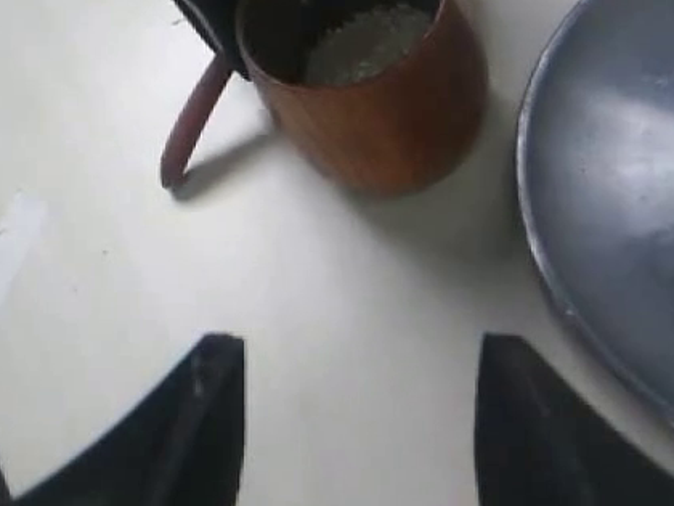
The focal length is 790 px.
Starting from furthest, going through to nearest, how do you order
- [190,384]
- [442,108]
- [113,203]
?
[113,203] → [442,108] → [190,384]

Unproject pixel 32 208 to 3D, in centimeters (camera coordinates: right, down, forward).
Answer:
(-12.5, -1.9, 33.3)

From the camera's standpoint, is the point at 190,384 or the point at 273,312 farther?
the point at 273,312

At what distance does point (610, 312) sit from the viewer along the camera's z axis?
0.243 metres

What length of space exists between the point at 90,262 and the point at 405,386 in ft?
0.444

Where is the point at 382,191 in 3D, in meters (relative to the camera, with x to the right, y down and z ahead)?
(0.016, -0.021, 0.272)

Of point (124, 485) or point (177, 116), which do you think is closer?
point (124, 485)

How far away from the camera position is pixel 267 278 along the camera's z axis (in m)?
0.289

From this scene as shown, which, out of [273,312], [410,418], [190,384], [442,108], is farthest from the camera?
[273,312]

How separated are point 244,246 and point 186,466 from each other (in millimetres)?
211

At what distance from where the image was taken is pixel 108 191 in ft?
1.065

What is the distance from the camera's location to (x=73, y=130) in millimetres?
342

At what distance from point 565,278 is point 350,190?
0.283 ft

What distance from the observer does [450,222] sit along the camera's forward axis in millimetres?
275

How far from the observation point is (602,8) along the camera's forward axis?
275mm

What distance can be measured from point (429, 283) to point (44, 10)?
0.775 feet

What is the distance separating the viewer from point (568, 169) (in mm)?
262

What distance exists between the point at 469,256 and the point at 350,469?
7.9 centimetres

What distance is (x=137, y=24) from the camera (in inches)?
13.95

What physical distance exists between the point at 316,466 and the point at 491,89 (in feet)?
0.482

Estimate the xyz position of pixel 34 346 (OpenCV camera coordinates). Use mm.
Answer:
(-113, 34, 309)

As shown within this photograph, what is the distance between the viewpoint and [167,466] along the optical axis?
0.082 meters
